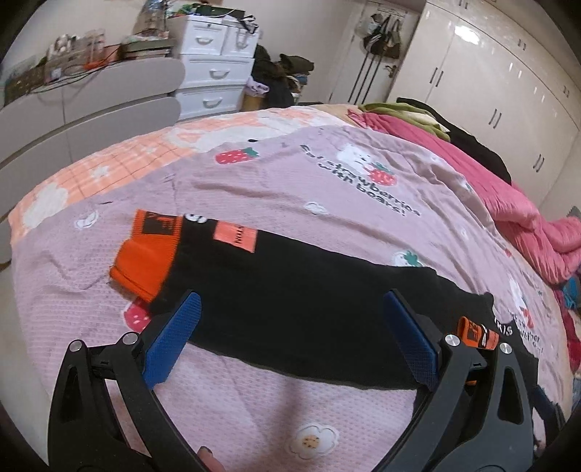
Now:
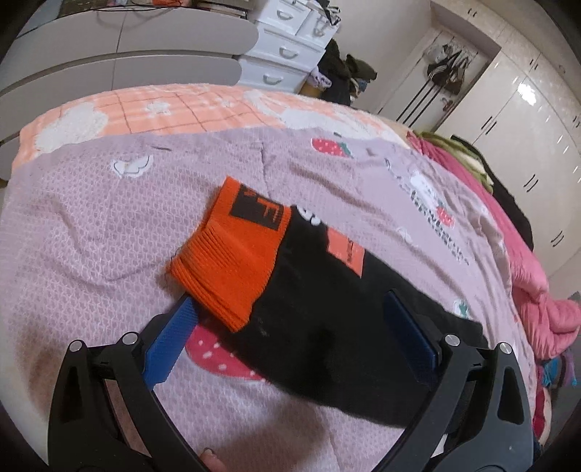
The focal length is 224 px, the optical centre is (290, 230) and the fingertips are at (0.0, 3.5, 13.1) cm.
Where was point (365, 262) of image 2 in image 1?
[259, 240]
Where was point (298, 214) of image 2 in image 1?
[186, 219]
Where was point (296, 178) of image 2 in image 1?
[201, 192]
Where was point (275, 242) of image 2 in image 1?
[172, 242]
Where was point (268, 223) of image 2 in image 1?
[166, 232]
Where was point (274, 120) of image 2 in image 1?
[188, 150]
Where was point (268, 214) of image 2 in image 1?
[165, 225]
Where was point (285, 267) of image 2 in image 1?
[181, 257]
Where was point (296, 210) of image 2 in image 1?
[185, 217]
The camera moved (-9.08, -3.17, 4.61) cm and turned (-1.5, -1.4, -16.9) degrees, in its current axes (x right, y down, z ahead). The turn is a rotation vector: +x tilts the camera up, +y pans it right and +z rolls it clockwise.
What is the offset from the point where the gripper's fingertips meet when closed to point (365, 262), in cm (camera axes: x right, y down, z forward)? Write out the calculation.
Same point in image 1: (259, 240)
Lens distortion: small
Corrected for the turn = (259, 240) rotated by (1.5, 1.4, 16.9) degrees = (264, 226)
Disparity in x = 264 - 365 = -101 px
Pixels from centre = 264 - 290 = -26 px
Depth = (focal length × move right - pixels from centre × move ahead) / disparity = (224 × (-9.08) - (-26) × 4.61) / (-101) = (-2033.92 - (-119.86)) / (-101) = -1914.06 / (-101) = 19.0 cm
Right of the camera ≈ 6.7 cm
Down from the camera ≈ 2.8 cm
Offset = (right, down, depth) - fingertips = (6.7, 2.8, 19.0) - (0.0, 3.5, 13.1) = (6.7, -0.7, 5.9) cm
Between the fingers? no
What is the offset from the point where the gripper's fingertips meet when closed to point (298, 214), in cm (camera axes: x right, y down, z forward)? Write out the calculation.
Same point in image 1: (186, 219)
Lens distortion: too large to triangulate
Estimated depth ≈ 15.5 cm
Right of the camera = (x - centre x) × depth / focal length = (298 - 290) × 15.5 / 224 = 0.6 cm
Down from the camera = (y - centre y) × depth / focal length = (214 - 230) × 15.5 / 224 = -1.1 cm
Offset = (right, down, depth) - fingertips = (0.6, -1.1, 15.5) - (0.0, 3.5, 13.1) = (0.6, -4.6, 2.4) cm
Between the fingers? no
